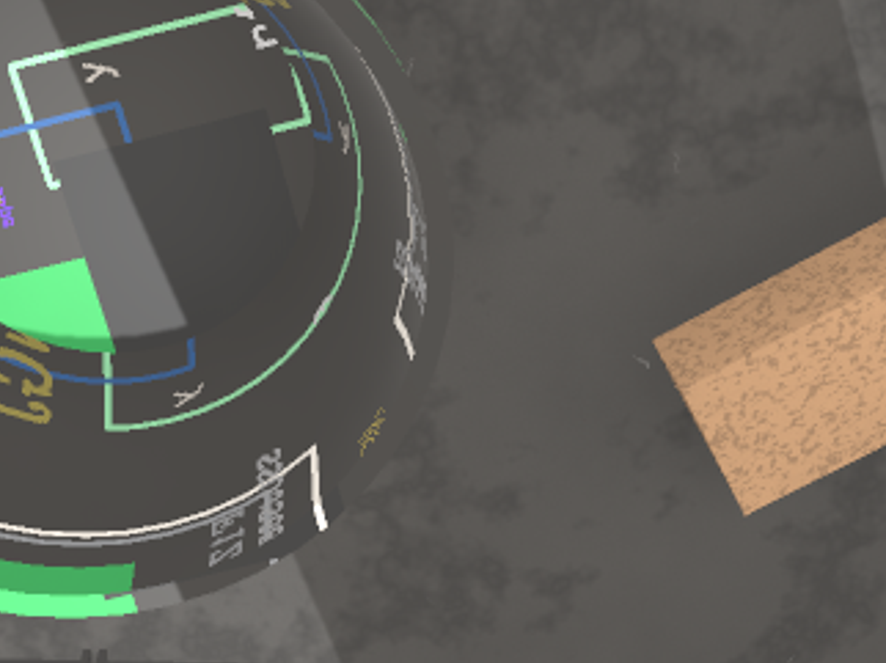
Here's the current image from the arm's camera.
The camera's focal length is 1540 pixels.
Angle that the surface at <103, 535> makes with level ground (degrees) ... 82 degrees
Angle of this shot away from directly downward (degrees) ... 22 degrees
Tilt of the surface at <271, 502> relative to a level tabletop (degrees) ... 85 degrees
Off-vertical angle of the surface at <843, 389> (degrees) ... 61 degrees
